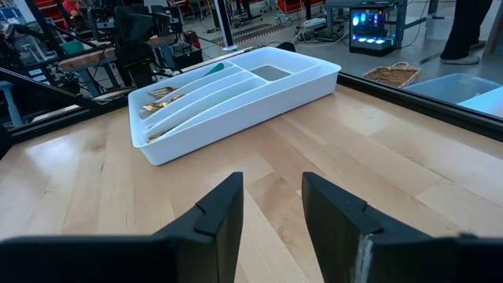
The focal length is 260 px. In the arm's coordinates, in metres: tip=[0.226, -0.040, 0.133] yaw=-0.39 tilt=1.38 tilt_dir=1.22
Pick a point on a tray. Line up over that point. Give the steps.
Tray: pixel (236, 111)
Where the gripper would land: below the picture
Error right in the picture ≈ -0.057 m
Error up in the picture ≈ 0.301 m
Picture right, in the arm's axes = (cos(yaw), sin(yaw)) = (cos(-0.39), sin(-0.39)) = (0.925, -0.380)
Picture up, in the arm's axes = (-sin(yaw), cos(yaw)) = (0.380, 0.925)
Move = error right × picture right + error up × picture up = -0.057 × (0.925, -0.380) + 0.301 × (0.380, 0.925) = (0.062, 0.300) m
Target = tip + move = (0.226, -0.040) + (0.062, 0.300) = (0.288, 0.260) m
Length of the move = √(0.062² + 0.300²) = 0.306 m
Lined up before the move (within 0.02 m)? 0.306 ≥ 0.02, so no
